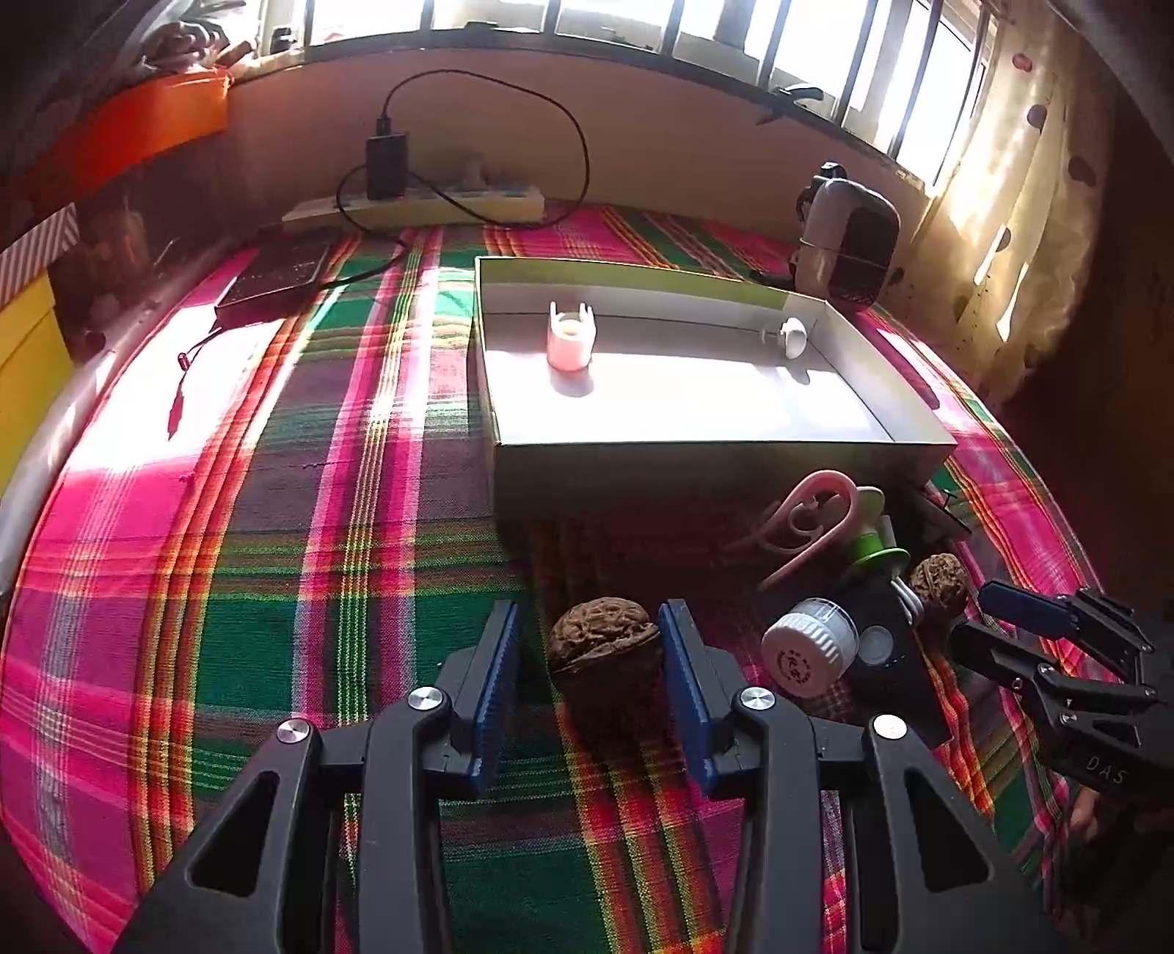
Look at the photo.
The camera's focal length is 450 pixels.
1. Splitting the image with a vertical line between the pink hook and the brown walnut, is the pink hook in the left or right part? Return JSON.
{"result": "right"}
2. Which way should I push the brown walnut to get it closer to the white-capped bottle @ (x=806, y=645): left or right, from the camera's view? Return JSON.
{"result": "right"}
3. In a horizontally flipped print of this photo, which half, right or left, should you tell a friend to check for the pink hook? Return JSON.
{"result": "left"}
